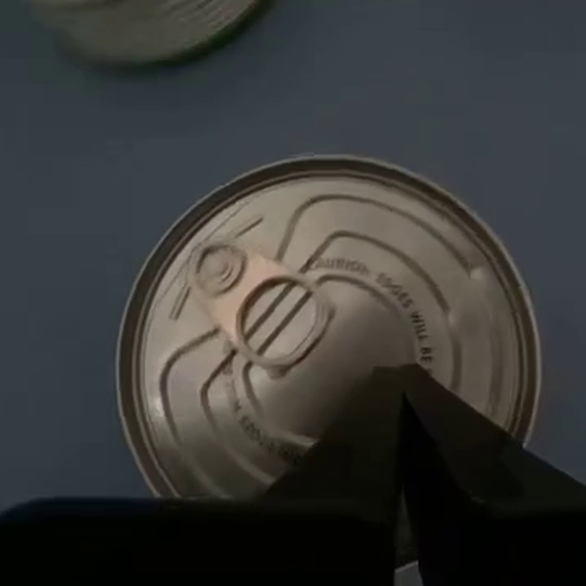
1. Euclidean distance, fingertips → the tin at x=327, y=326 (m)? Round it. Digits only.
0.02
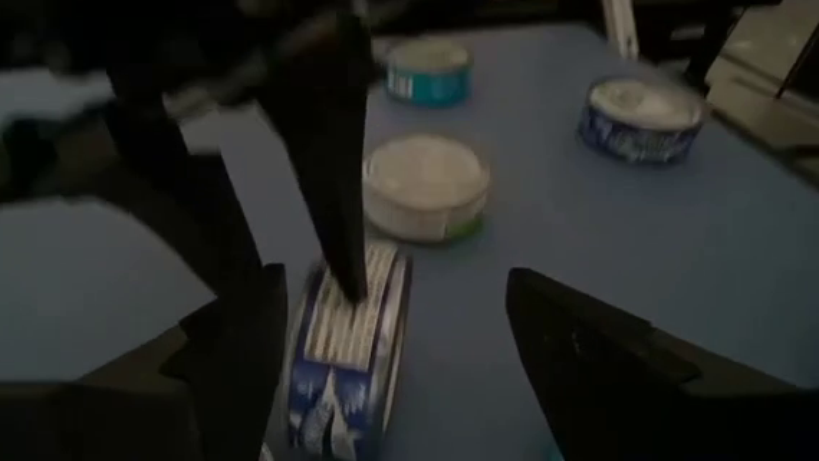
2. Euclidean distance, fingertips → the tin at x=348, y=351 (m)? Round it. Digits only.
0.06
